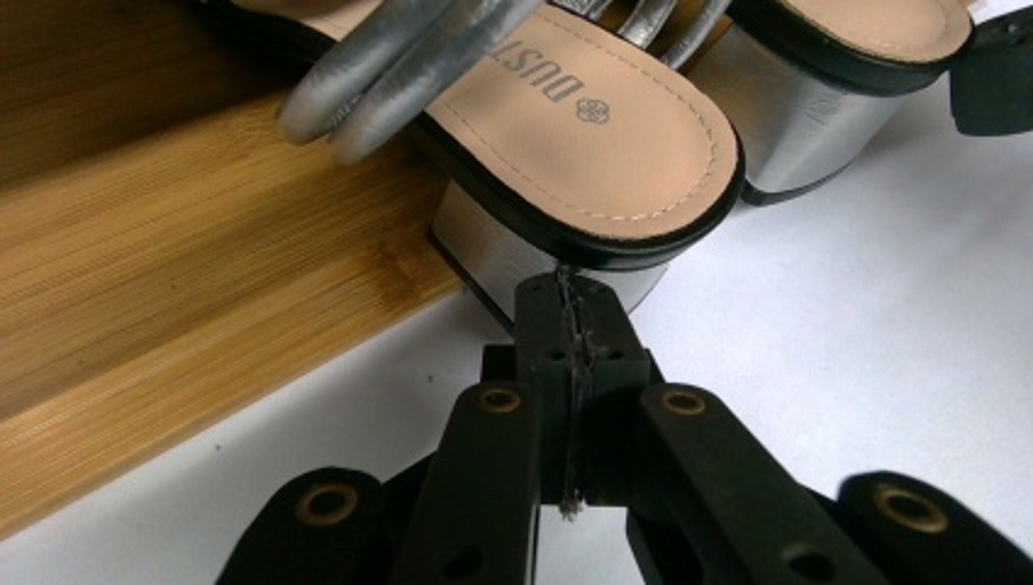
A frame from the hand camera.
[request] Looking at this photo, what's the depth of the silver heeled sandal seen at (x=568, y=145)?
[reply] 9.8 cm
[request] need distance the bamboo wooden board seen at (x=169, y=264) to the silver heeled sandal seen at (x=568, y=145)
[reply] 10.4 cm
